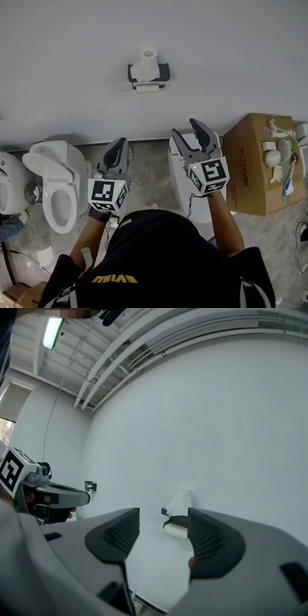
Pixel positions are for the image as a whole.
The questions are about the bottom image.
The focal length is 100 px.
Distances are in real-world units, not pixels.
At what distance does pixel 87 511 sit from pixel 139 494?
43.82 inches

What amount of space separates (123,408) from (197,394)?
32.58 inches

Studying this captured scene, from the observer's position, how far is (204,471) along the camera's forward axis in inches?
14.95

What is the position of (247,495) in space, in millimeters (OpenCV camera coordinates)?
(350, 129, 254)

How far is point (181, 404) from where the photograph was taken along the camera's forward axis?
1.703 feet

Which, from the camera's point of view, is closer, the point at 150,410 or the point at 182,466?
the point at 182,466

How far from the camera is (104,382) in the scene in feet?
4.731

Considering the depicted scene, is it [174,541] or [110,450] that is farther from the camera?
[110,450]

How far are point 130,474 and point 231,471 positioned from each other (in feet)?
1.957

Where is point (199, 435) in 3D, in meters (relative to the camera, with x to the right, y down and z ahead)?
(0.218, -0.130, 0.422)

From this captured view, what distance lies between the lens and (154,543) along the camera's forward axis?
0.451 metres

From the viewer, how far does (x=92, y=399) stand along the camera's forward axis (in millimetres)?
1791

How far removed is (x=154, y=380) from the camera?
2.538ft

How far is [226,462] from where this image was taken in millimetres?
328

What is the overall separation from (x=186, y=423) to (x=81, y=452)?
2181 mm

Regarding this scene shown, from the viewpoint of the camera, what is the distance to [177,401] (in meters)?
0.546

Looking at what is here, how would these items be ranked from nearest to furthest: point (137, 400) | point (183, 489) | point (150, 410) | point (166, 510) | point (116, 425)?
1. point (166, 510)
2. point (183, 489)
3. point (150, 410)
4. point (137, 400)
5. point (116, 425)

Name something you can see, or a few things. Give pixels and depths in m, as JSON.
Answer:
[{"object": "roll", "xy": [181, 500], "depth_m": 0.358}]
